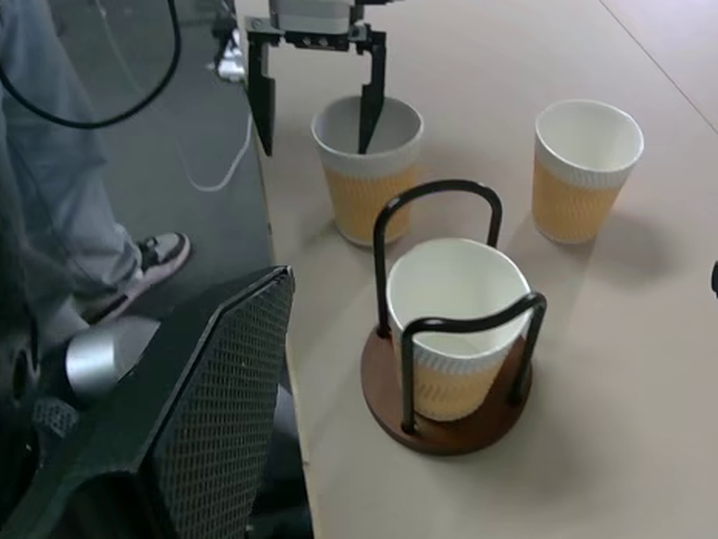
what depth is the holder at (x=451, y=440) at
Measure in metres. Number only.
0.342

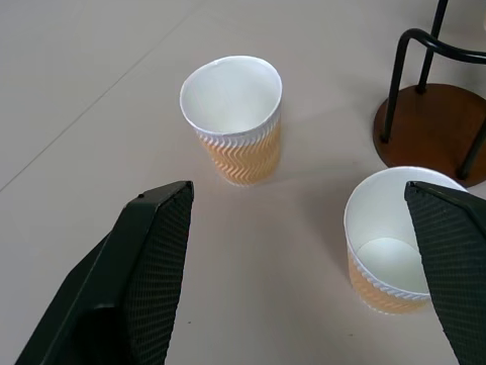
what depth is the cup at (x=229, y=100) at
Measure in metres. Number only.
0.319

